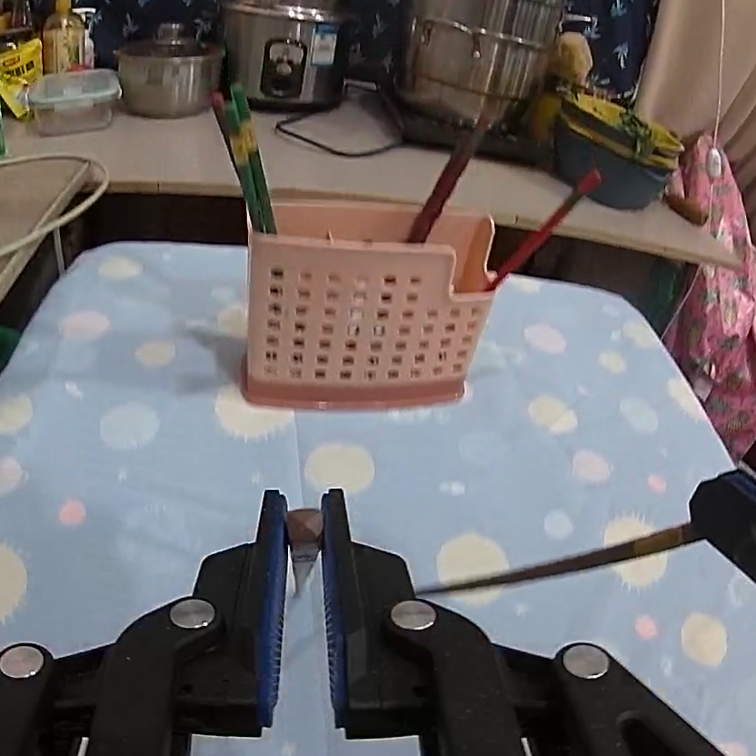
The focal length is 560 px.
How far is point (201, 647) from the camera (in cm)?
7.3
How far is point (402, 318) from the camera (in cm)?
39.3
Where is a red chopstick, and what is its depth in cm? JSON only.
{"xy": [541, 235], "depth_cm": 37.4}
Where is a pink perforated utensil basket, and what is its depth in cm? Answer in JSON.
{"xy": [359, 317], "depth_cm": 38.9}
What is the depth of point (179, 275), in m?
0.561
